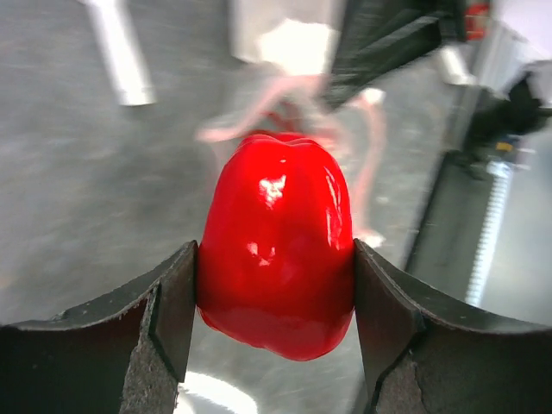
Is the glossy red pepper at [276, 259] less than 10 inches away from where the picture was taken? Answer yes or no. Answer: Yes
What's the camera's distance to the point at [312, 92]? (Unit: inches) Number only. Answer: 8.2
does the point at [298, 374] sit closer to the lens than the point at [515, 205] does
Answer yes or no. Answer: Yes
